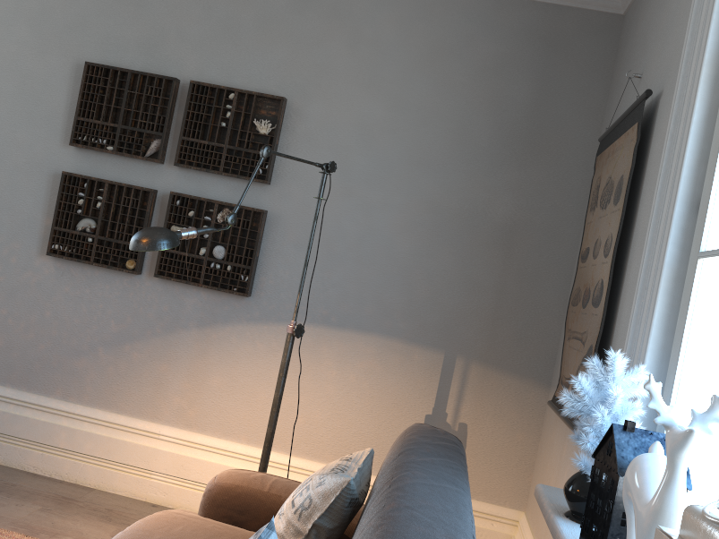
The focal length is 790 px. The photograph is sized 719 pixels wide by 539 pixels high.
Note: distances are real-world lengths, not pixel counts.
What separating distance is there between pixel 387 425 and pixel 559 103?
168 cm

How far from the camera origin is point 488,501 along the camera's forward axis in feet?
11.8

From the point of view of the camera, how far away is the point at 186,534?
221cm

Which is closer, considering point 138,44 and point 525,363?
point 525,363

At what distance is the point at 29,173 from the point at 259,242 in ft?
4.04

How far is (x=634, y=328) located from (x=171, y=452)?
2.37m

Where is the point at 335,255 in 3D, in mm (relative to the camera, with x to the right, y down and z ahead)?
(-113, -66, 3719)

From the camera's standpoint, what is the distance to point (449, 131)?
12.1 feet

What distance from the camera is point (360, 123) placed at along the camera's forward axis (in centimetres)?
372

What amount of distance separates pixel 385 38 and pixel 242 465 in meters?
2.11

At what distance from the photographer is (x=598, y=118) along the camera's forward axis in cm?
361

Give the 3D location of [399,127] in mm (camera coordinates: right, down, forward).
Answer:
(189, -665, 3704)

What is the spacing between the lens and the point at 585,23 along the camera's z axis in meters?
3.63

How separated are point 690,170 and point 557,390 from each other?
1386mm

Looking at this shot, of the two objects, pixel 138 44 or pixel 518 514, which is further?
pixel 138 44

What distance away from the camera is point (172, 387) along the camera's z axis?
3785 mm

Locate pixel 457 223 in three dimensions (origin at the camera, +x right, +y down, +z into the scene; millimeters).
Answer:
(454, -213, 3661)

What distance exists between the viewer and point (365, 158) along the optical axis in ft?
12.2

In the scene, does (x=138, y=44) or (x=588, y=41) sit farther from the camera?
(x=138, y=44)

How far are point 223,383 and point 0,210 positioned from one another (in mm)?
1411

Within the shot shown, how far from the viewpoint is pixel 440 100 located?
145 inches
